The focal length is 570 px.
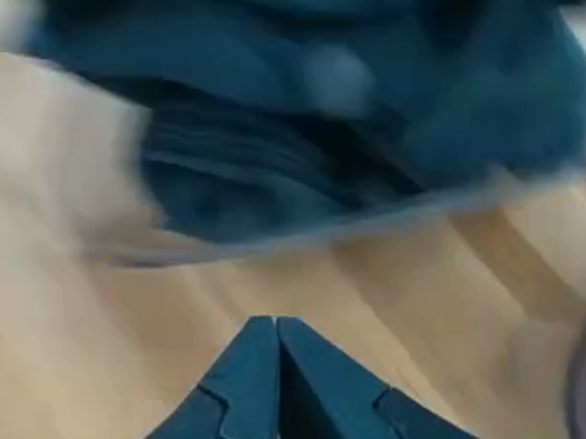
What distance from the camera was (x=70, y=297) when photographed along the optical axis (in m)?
0.24

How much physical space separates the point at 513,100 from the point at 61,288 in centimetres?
19.4

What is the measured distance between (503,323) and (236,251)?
0.11 metres

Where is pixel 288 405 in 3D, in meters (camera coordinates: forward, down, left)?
(0.086, 0.029, 0.001)

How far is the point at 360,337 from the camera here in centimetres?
22.5

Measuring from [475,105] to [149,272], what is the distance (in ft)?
0.47

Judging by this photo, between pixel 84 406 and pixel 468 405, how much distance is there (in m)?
0.16

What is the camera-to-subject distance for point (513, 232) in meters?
0.23

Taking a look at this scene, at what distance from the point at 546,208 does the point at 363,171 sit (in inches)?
2.92

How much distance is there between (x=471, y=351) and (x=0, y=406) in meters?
0.20

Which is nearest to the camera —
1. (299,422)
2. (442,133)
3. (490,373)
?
(299,422)

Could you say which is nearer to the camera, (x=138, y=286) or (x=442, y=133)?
(x=442, y=133)

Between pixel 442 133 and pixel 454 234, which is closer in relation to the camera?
pixel 442 133

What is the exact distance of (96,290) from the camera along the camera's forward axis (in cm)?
24.2

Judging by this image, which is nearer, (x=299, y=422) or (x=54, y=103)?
(x=299, y=422)

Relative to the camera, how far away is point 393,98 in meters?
0.18

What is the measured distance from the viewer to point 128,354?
0.23 meters

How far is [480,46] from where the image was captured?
17.8 cm

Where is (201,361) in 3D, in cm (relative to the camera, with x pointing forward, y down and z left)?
(23.1, 5.9, 3.9)

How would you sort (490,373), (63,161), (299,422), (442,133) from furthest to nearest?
(63,161) > (490,373) > (442,133) > (299,422)

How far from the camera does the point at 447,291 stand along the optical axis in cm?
22.5

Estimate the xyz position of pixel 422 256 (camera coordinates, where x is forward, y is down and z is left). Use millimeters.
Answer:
(228, 15, -50)

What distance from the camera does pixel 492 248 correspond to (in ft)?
0.74
